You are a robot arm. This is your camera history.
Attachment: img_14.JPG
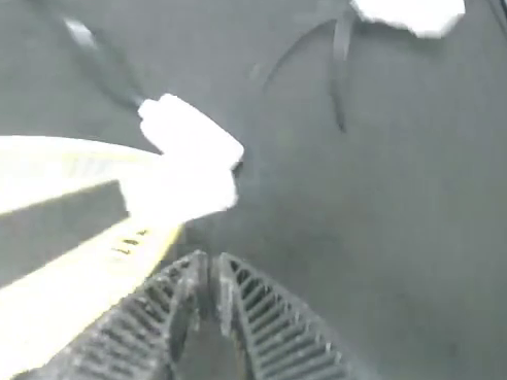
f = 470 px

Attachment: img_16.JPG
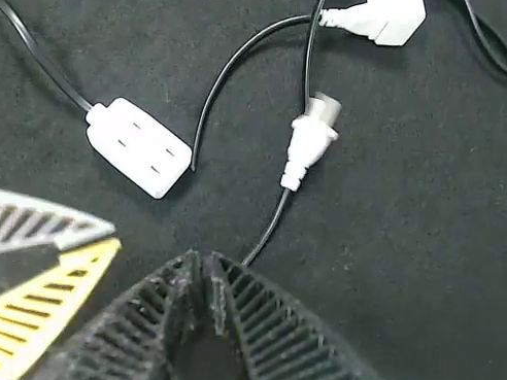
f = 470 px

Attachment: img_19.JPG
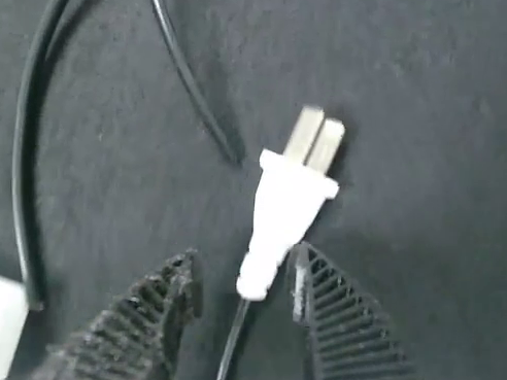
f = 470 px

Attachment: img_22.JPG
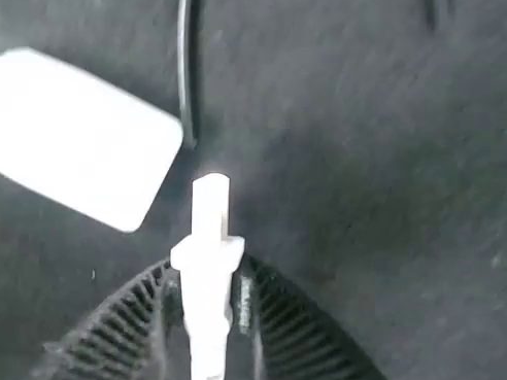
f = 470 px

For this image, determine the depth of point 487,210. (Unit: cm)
Somewhere near 14.8 cm.
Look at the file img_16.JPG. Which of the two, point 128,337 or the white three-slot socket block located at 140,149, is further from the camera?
Farther: the white three-slot socket block located at 140,149
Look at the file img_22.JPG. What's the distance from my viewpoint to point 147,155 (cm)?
12.0 cm, roughly.
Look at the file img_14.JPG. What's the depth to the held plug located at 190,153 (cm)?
The depth is 27.2 cm.
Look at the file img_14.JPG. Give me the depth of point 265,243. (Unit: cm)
That's 28.5 cm.
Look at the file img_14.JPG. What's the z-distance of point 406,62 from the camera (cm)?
31.6 cm or so.
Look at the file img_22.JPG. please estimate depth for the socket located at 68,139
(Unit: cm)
Maybe 11.9 cm.
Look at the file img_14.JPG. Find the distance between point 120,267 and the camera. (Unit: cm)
The depth is 13.8 cm.
